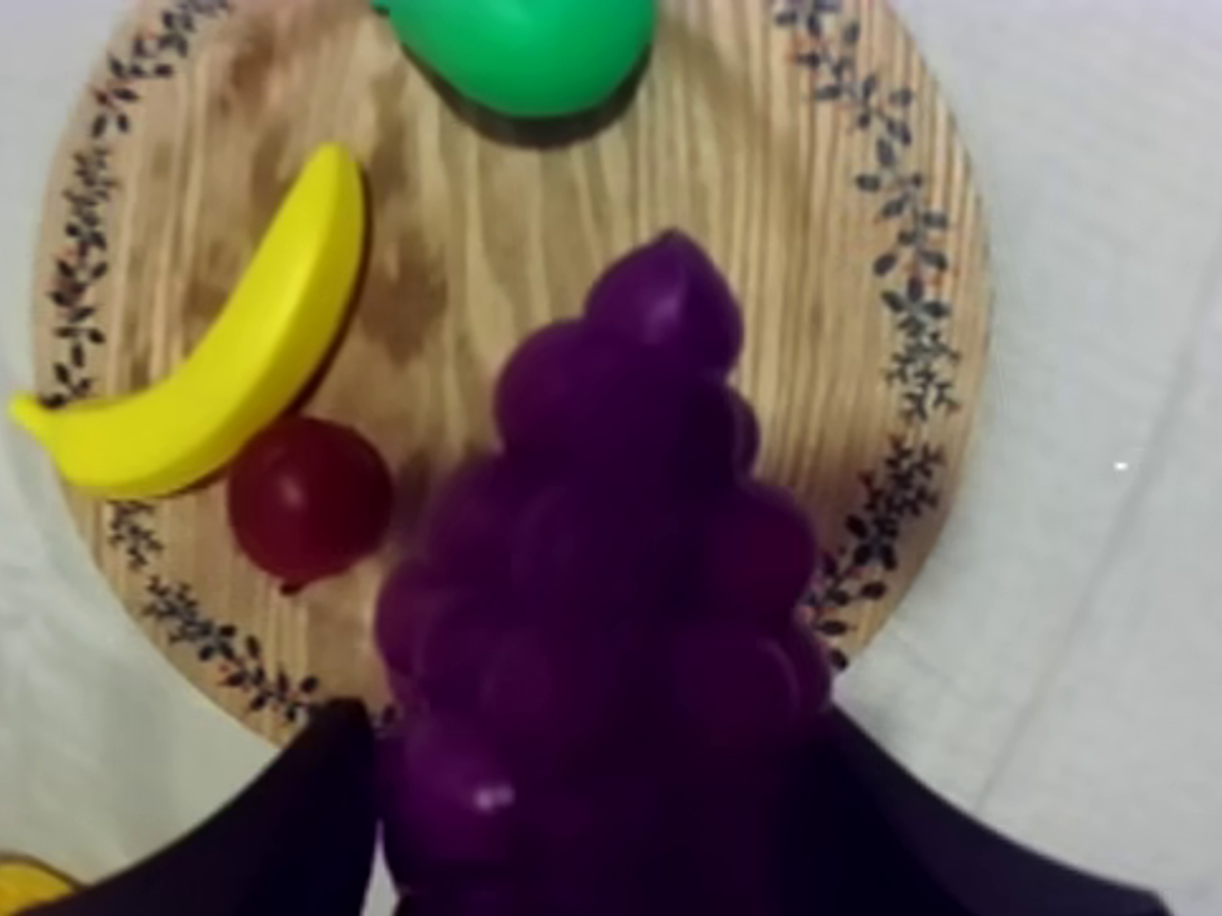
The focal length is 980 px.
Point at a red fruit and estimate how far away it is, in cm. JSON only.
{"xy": [307, 479], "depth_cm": 28.1}
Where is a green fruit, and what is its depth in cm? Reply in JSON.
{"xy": [537, 56], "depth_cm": 24.7}
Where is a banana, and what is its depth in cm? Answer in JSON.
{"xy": [135, 444], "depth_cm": 30.0}
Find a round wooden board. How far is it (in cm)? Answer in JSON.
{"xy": [777, 150], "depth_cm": 27.5}
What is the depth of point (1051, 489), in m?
0.276
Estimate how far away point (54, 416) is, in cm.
31.6
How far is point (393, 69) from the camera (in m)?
0.297
